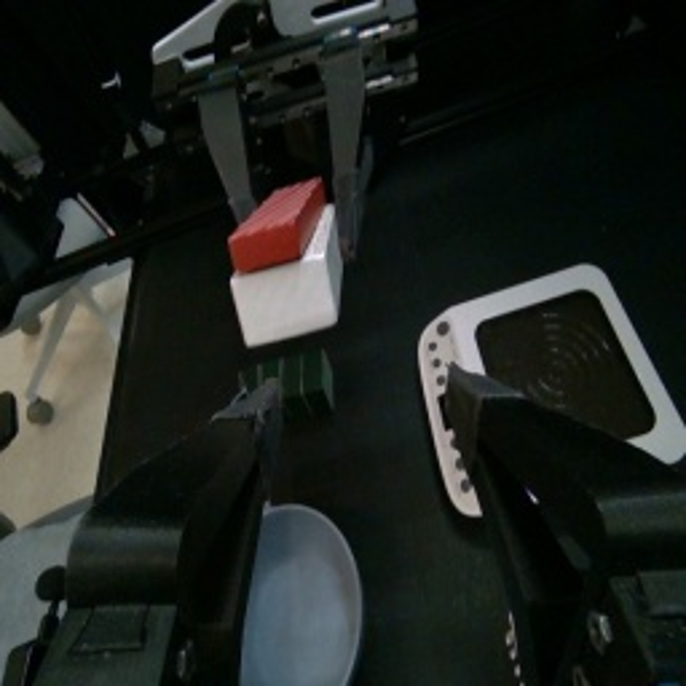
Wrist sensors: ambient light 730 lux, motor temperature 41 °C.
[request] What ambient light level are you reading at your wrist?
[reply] My wrist sensor reads an ambient light level of 730 lux.
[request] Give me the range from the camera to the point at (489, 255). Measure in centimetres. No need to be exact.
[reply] 46 centimetres.
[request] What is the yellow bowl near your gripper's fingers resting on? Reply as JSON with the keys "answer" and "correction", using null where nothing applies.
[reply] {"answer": "a black table", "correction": "the bowl is pale blue-grey, not yellow"}
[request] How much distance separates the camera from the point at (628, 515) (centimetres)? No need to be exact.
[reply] 7 centimetres.
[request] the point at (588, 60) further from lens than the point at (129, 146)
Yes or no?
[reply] No.
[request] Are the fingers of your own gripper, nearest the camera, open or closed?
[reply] Open
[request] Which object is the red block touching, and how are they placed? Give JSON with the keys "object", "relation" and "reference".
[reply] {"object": "red block", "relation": "on", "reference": "white block"}
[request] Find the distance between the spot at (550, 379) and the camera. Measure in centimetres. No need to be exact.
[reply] 37 centimetres.
